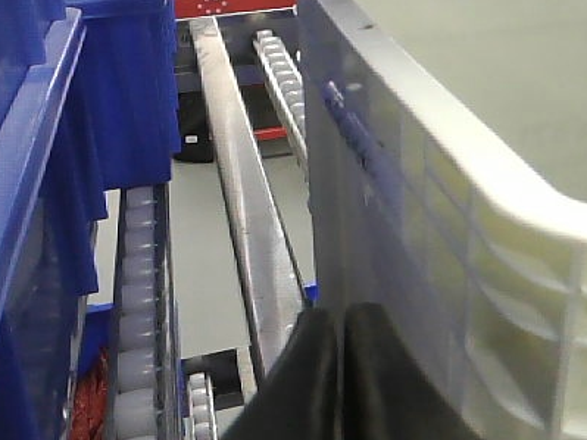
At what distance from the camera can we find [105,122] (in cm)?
63.3

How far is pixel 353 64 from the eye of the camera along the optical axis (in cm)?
24.3

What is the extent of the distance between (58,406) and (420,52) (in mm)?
268

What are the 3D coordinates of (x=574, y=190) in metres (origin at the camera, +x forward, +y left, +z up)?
(0.443, -0.177, 0.018)

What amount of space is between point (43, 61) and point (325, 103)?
0.627ft

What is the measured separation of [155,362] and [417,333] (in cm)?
26.2

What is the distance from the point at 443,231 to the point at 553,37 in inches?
9.80

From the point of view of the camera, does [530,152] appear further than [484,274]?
Yes

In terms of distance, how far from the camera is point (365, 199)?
0.269 m

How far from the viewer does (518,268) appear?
159mm

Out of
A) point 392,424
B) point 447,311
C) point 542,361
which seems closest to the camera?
point 392,424

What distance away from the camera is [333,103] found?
0.287m

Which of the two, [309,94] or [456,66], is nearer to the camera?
[309,94]

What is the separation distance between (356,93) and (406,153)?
4.9cm

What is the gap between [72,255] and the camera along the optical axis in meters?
0.474

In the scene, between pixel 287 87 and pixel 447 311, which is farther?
pixel 287 87

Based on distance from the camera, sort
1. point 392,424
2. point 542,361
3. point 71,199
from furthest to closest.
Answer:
point 71,199 → point 542,361 → point 392,424

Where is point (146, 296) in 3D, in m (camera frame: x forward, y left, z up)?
(0.519, 0.103, -0.053)

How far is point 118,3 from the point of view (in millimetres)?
568

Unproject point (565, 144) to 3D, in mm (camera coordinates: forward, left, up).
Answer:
(423, -164, 45)

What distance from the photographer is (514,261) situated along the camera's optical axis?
16.1 cm

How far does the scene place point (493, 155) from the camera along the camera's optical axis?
17.2cm
